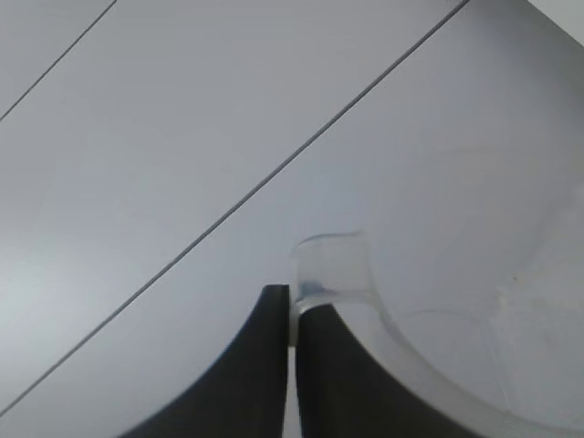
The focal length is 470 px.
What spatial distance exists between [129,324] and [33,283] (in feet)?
0.39

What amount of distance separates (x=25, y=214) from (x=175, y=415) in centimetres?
52.8

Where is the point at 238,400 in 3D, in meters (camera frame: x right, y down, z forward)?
(-0.008, 0.029, 0.069)

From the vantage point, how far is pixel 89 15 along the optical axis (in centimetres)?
51.8

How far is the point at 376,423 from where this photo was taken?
0.06 meters

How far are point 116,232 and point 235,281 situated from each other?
0.14 meters

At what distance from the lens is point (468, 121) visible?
0.43 meters

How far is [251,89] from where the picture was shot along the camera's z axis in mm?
478

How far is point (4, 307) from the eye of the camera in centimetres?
50.9

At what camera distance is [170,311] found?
47.3cm

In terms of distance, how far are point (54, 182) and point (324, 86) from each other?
31.0 cm

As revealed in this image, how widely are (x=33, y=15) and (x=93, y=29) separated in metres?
0.07

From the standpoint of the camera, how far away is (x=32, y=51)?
526 mm

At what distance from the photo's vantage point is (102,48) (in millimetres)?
515

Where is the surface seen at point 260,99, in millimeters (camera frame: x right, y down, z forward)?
(-36, -107, 476)

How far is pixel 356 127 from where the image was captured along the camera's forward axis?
454 mm

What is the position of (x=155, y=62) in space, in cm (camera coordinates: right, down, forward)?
(-15.0, -15.3, 50.1)

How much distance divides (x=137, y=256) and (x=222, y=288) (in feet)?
0.32
